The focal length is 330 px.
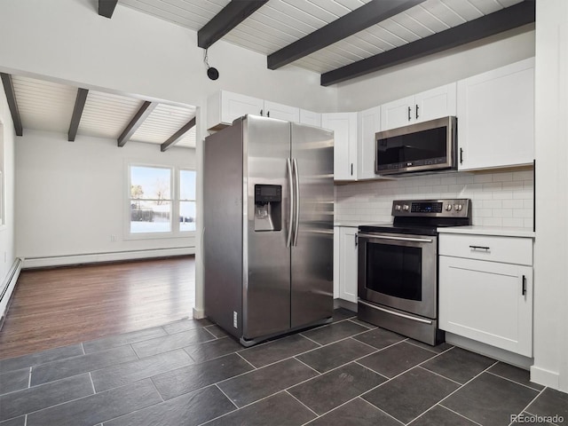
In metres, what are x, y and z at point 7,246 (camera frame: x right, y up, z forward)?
(-3.74, -0.45, 4.45)

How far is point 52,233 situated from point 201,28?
17.3 feet

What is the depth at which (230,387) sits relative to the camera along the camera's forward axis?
1961mm

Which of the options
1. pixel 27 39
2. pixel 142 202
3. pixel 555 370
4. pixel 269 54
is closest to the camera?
pixel 555 370

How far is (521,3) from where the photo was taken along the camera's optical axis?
2.55 meters

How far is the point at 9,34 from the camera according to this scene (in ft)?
7.57

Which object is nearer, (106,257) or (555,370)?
(555,370)

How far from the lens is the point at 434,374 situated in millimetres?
2123

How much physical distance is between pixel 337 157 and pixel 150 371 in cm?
261

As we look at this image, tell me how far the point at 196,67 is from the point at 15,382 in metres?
2.80

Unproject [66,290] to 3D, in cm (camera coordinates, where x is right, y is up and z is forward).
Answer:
(-296, -106, 447)

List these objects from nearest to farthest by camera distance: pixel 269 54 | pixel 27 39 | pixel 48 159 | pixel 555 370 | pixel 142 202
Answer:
pixel 555 370 < pixel 27 39 < pixel 269 54 < pixel 48 159 < pixel 142 202

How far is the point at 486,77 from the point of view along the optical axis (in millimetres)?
2549

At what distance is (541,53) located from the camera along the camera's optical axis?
2016 millimetres

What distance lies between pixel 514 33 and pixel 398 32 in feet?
3.08

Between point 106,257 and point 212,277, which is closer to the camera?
point 212,277

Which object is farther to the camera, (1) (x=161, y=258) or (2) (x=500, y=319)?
(1) (x=161, y=258)

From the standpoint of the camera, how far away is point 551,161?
6.50ft

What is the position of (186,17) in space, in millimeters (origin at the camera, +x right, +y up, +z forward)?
(-852, 1716, 2885)

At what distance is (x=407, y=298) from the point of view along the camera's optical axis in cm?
273

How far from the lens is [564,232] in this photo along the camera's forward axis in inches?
76.0

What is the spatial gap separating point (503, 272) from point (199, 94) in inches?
115

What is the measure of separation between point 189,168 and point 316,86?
15.5 feet
